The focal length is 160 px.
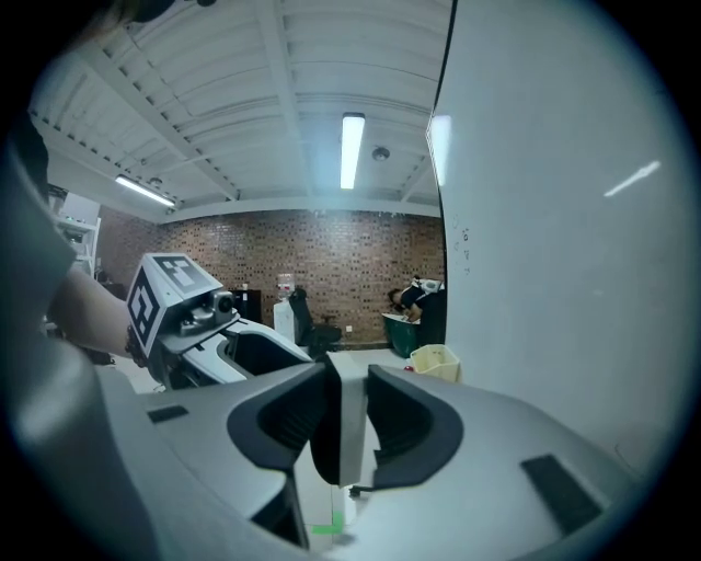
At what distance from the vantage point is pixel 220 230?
263.2 cm

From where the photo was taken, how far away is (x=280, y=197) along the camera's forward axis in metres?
2.756

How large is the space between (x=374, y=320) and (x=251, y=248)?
252.9 centimetres

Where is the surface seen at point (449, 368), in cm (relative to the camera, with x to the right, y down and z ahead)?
(23.3, 21.1, 32.1)

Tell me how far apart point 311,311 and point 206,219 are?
9.380ft

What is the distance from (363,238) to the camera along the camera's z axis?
283.4cm

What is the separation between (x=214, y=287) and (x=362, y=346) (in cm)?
283.6

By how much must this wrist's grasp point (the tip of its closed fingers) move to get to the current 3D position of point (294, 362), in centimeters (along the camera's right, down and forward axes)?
(-5.4, 3.9, 5.7)

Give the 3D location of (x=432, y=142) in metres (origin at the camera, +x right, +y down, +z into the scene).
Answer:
(0.281, -0.462, 0.434)

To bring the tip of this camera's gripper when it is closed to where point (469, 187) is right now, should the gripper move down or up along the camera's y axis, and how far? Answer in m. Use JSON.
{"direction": "up", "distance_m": 0.243}

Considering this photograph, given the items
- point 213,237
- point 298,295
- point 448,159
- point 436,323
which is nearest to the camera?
point 448,159

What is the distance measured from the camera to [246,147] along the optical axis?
4.949ft

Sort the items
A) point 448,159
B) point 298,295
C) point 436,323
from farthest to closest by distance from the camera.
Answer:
point 298,295
point 436,323
point 448,159

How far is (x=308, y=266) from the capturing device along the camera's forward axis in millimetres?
2739

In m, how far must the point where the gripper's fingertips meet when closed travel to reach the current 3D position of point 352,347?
2.827

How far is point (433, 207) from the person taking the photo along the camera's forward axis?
299.2cm

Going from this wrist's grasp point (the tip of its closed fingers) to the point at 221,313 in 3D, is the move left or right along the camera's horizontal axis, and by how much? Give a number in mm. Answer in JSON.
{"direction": "left", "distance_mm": 126}

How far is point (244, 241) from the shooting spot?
105.03 inches

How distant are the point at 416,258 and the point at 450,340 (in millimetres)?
2739

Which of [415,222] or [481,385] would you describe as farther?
[415,222]

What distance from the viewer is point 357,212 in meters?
2.849

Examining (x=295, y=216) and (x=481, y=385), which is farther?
(x=295, y=216)

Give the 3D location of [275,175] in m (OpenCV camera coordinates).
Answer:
(-1.207, -1.664, 2.293)

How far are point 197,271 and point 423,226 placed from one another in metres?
3.371

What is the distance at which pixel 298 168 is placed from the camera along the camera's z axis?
218.0cm

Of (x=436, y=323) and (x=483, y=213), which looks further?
(x=436, y=323)

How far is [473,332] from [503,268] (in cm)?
14.9
